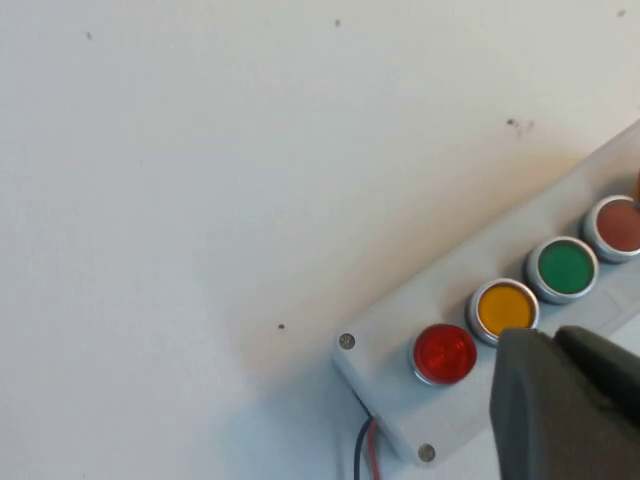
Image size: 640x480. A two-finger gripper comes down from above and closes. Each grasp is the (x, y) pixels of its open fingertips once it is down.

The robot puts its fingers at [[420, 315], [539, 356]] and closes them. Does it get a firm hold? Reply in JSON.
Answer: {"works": false, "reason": "slips"}

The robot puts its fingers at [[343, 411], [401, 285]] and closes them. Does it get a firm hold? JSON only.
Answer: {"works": false, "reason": "misses"}

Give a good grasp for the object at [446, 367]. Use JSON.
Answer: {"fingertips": [[423, 301], [455, 409]]}

